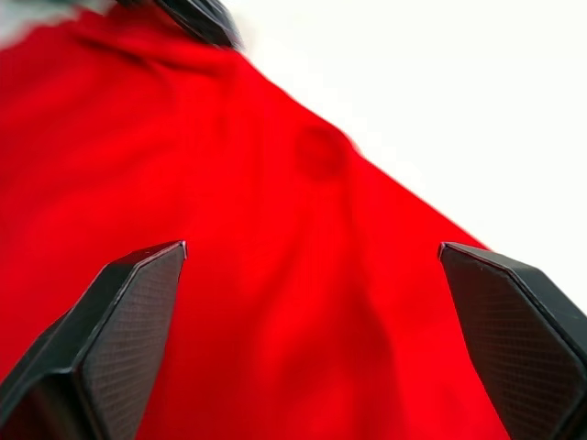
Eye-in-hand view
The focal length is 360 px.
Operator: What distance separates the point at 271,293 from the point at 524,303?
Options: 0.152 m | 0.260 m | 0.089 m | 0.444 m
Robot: 0.089 m
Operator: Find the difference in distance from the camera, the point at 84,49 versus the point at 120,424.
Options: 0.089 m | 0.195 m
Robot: 0.195 m
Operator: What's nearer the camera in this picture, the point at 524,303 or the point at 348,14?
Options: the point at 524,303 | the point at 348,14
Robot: the point at 524,303
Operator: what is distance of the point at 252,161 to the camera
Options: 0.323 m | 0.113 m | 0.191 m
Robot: 0.191 m
